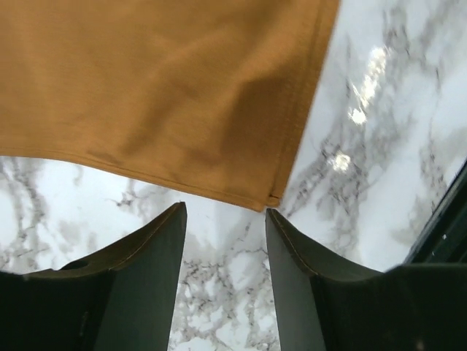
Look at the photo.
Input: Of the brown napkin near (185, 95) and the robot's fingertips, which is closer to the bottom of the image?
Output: The robot's fingertips.
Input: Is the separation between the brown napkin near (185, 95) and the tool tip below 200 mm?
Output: Yep.
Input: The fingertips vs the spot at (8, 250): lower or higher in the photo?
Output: Higher.
